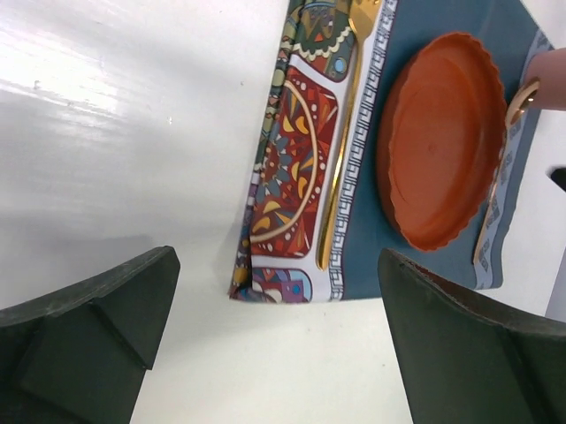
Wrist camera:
Operator: Quick check: the orange plate @ (443, 119) or the gold fork @ (363, 18), which is closer to the claw?
Robot: gold fork
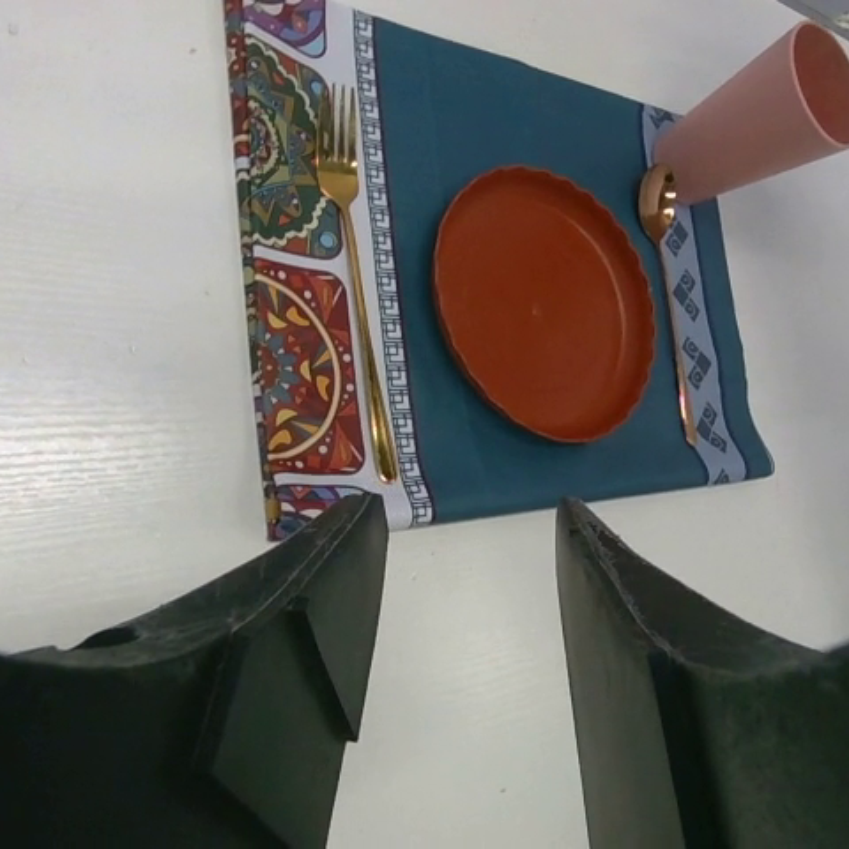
Operator: Quick check: the gold utensil handle @ (381, 425) or the orange plate @ (545, 308), which is closer to the claw?
Robot: gold utensil handle
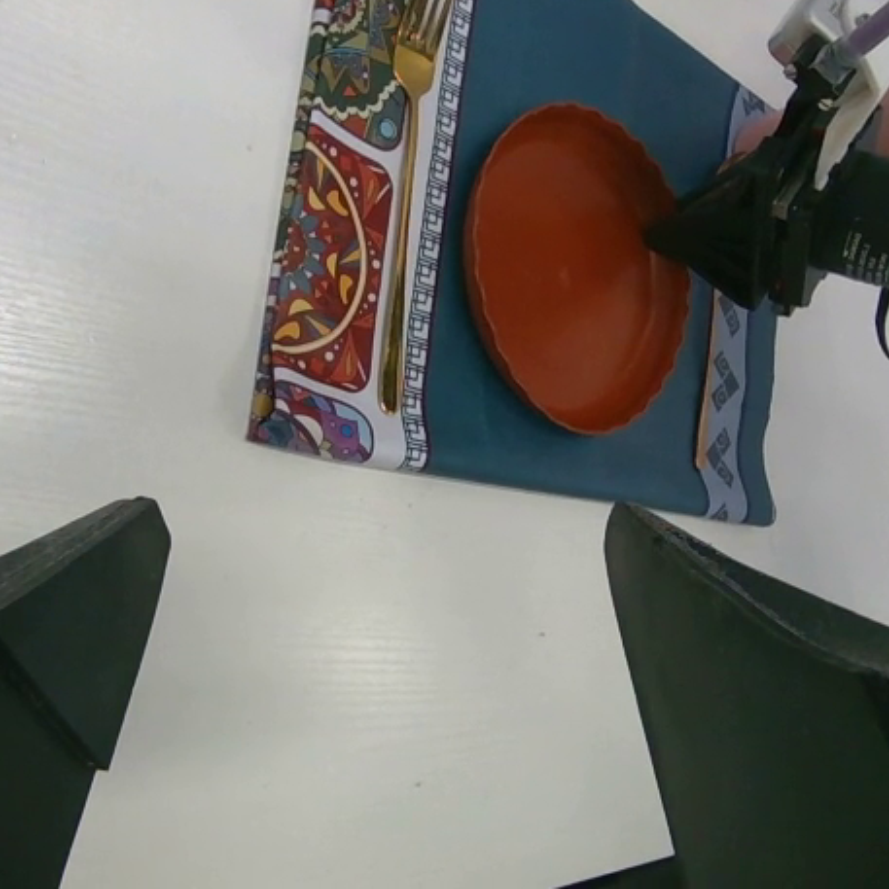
Operator: Quick check: the gold utensil handle @ (393, 333) or the orange plate @ (580, 310), which is closer to the claw?
Robot: gold utensil handle
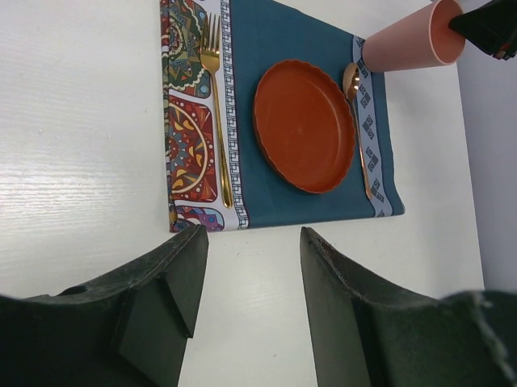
Operator: Quick check: the gold utensil handle @ (224, 176) or the orange plate @ (304, 126), which is closer to the claw?
Robot: gold utensil handle
